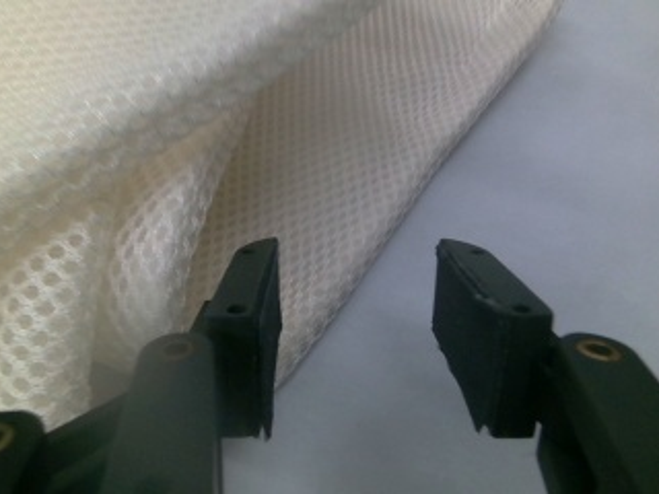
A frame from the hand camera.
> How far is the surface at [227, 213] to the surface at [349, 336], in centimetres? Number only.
5.8
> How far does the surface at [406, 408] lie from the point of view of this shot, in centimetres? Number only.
12.5
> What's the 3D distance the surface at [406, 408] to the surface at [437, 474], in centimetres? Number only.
1.8
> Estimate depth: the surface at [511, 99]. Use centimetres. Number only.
18.0
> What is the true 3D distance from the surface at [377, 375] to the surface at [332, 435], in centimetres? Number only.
2.1
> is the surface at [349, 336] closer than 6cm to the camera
no
